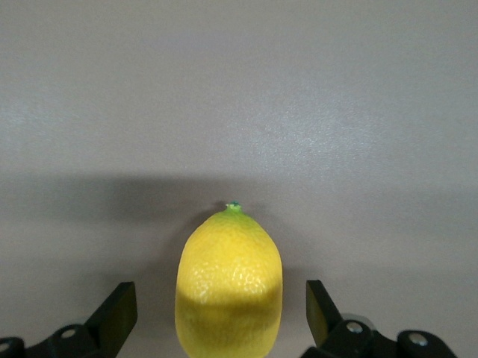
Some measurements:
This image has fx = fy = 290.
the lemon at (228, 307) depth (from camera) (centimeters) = 13.0
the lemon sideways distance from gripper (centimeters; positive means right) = +0.5
